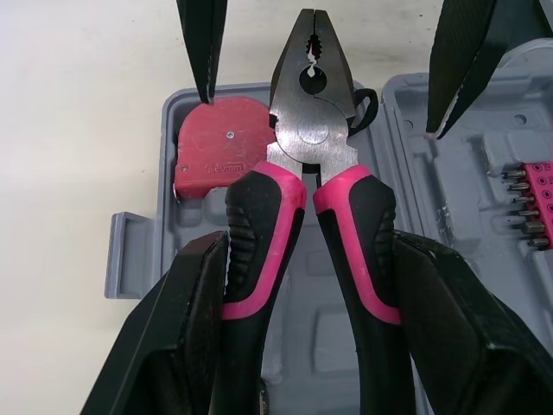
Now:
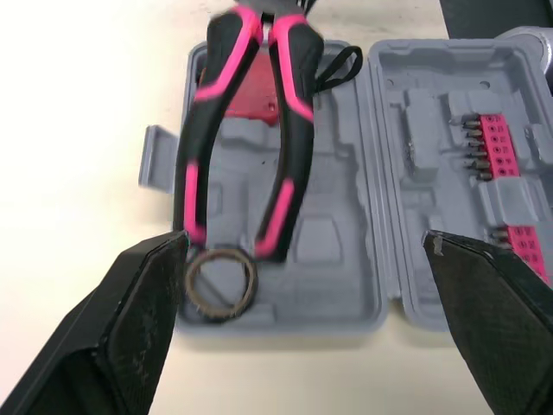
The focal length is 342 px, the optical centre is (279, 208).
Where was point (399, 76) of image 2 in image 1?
[419, 115]
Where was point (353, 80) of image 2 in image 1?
[367, 129]
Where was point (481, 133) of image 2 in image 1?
[528, 186]
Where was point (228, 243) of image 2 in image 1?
hidden
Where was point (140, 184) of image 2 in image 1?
[107, 297]
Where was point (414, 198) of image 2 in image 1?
hidden
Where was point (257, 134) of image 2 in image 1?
hidden
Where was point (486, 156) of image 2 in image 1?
[538, 216]
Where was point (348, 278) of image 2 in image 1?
hidden
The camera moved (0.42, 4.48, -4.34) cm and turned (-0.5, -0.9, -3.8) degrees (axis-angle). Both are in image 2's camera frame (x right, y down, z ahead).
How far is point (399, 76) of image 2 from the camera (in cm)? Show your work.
Match in image 1: (419, 115)
Lens distortion: small
Corrected for the turn = (419, 115) rotated by (0.5, 0.9, 3.8) degrees = (432, 121)
Disparity in y = 121 - 76 = 45 px
Pixels from centre = 121 - 208 = -87 px
Depth = (focal length * move down - pixels from centre * move ahead) / disparity = (342 * 4.48 - (-87) * (-4.34)) / 45 = (1532.16 - 377.58) / 45 = 1154.58 / 45 = 25.7 cm
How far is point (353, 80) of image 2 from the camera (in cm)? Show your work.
Match in image 1: (367, 129)
Lens distortion: small
Corrected for the turn = (367, 129) rotated by (0.5, 0.9, 3.8) degrees = (378, 132)
Disparity in y = 132 - 80 = 52 px
Pixels from centre = 132 - 208 = -76 px
Depth = (focal length * move down - pixels from centre * move ahead) / disparity = (342 * 4.48 - (-76) * (-4.34)) / 52 = (1532.16 - 329.84) / 52 = 1202.32 / 52 = 23.1 cm
